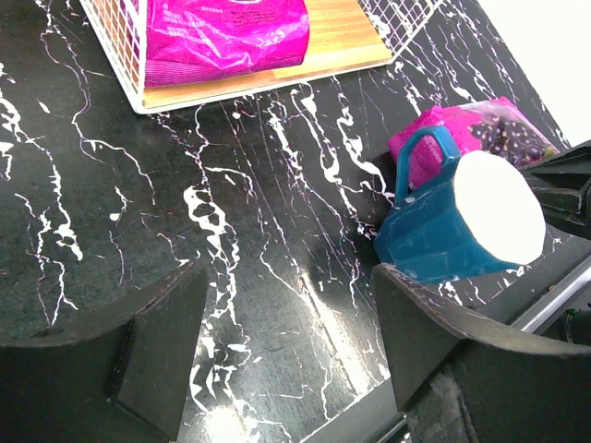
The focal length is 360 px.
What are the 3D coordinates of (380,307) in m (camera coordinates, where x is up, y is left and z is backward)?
(-0.032, -0.033, -0.140)

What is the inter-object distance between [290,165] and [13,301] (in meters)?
0.220

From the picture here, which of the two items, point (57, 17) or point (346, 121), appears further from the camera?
point (346, 121)

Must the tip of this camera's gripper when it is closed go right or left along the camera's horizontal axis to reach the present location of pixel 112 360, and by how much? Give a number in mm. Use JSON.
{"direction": "left", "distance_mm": 34}

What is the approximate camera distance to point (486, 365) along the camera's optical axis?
0.216 feet

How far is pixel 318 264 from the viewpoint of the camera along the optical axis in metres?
0.300

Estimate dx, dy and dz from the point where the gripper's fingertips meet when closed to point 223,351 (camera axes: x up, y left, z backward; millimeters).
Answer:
(-68, 48, -98)

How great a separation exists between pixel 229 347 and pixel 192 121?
183mm

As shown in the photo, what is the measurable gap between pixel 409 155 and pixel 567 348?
0.788 feet

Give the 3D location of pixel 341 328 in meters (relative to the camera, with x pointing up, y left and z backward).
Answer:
(-0.083, -0.036, -0.289)

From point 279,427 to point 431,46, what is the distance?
49.0 cm

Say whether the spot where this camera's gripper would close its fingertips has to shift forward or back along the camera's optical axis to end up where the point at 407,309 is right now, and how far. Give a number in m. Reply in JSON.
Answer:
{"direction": "back", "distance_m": 0.040}

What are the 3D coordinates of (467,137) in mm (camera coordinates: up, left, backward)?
(79, -153, -320)

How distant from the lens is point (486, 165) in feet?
0.791

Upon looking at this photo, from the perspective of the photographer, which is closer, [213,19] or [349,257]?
[213,19]

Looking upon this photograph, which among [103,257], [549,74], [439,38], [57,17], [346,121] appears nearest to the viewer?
[103,257]

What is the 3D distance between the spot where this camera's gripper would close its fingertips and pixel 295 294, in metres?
0.139

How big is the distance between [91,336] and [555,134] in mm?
654

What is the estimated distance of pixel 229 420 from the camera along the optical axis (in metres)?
0.234

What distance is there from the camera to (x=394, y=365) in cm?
12.1

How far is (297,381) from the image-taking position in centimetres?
26.1

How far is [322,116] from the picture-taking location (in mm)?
359

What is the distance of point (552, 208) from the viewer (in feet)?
0.930

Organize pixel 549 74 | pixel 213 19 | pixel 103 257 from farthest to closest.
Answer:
pixel 549 74 > pixel 213 19 > pixel 103 257

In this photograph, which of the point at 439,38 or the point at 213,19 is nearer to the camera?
the point at 213,19

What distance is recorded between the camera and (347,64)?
0.383 m

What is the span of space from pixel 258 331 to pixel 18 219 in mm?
173
